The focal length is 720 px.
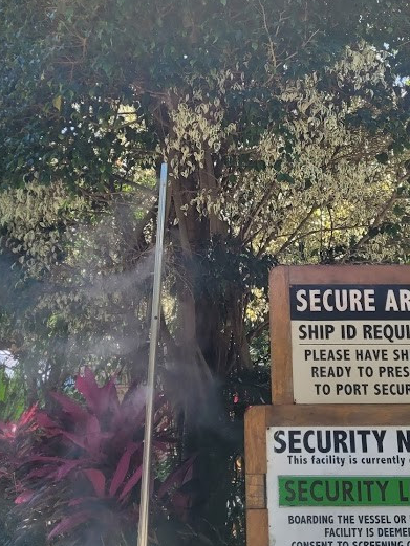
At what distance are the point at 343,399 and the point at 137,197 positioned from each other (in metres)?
4.98

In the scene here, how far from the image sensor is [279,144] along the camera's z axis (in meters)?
5.91

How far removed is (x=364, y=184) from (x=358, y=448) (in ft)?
13.3

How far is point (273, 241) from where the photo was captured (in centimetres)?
749

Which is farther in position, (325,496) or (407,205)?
(407,205)

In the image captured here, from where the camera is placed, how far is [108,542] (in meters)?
4.65

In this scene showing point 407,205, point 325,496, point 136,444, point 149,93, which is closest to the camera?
point 325,496

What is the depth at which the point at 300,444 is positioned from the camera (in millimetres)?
2828

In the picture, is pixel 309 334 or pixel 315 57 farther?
pixel 315 57

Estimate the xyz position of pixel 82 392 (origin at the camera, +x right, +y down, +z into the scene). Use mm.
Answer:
(-877, 848, 5227)

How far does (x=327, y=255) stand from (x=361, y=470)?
14.9 feet

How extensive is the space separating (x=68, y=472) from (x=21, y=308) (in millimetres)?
3145

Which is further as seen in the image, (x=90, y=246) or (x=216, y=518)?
(x=90, y=246)

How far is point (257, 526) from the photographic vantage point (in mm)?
2766

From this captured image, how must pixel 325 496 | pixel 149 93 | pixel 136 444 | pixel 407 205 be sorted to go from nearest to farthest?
pixel 325 496, pixel 136 444, pixel 149 93, pixel 407 205

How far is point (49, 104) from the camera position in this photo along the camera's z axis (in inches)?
232

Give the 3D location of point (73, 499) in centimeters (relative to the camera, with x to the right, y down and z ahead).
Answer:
(-82, 141, 463)

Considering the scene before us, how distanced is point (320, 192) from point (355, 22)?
5.23ft

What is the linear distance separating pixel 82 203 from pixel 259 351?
16.2ft

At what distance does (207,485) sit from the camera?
5133 mm

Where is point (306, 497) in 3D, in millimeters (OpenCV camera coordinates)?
(384, 844, 2804)

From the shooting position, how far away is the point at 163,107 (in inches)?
243

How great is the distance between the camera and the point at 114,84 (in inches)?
228
